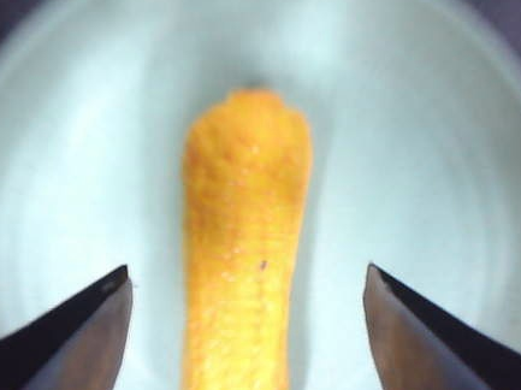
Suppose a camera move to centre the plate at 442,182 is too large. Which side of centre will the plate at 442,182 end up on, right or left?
left

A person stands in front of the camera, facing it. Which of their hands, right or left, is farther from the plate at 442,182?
right

